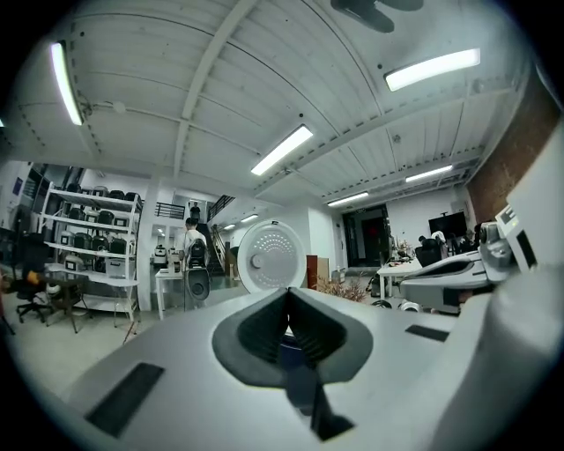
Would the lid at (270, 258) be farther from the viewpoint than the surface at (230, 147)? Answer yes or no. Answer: no
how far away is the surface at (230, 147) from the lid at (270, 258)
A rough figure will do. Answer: 2.3 m
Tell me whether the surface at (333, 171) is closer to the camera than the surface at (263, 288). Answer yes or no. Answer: no
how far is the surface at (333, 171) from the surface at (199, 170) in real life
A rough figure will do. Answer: 3.0 m
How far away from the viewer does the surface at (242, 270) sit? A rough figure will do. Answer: 0.3 m
